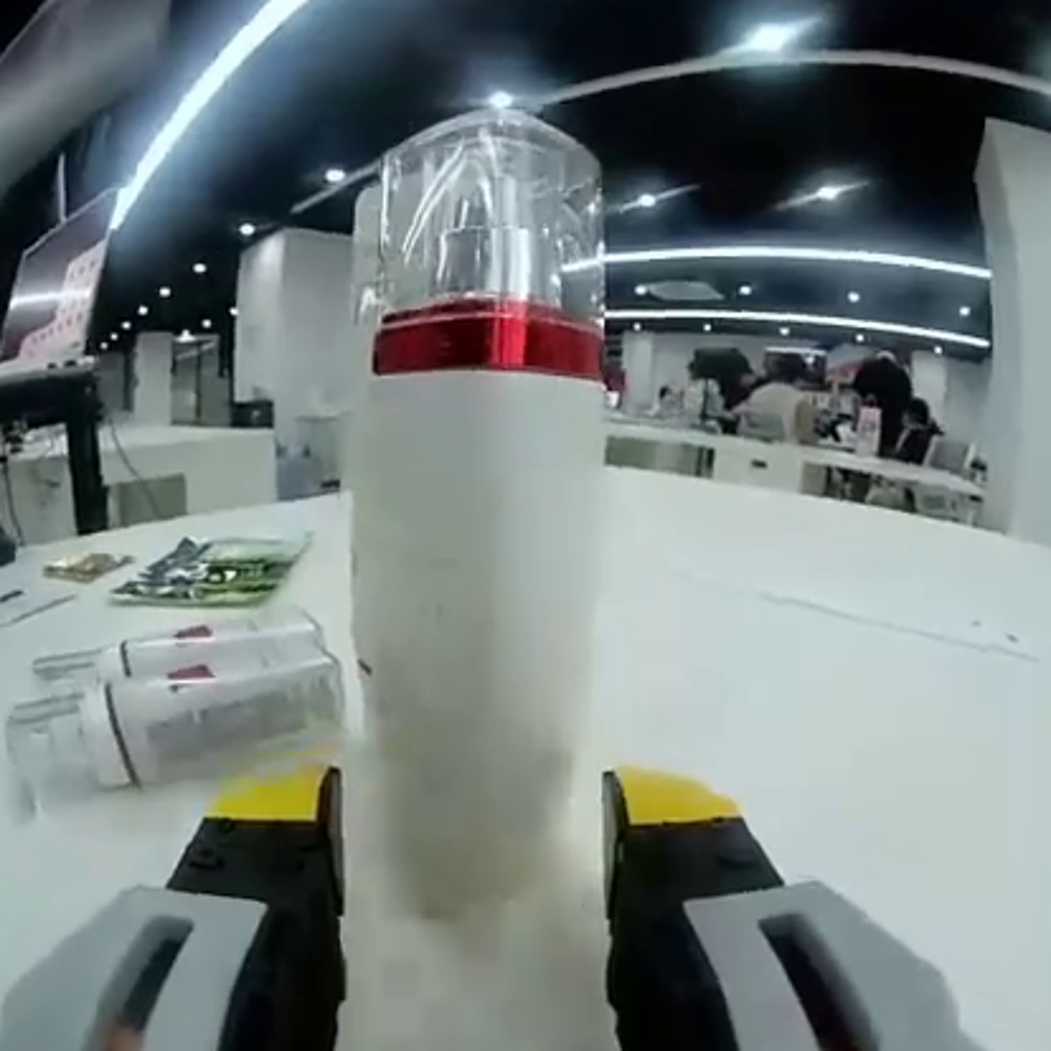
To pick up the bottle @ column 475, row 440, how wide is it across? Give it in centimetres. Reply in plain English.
About 4.7 centimetres, judging by the image.

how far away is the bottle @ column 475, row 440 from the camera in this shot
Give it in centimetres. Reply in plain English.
It's 8.8 centimetres away.

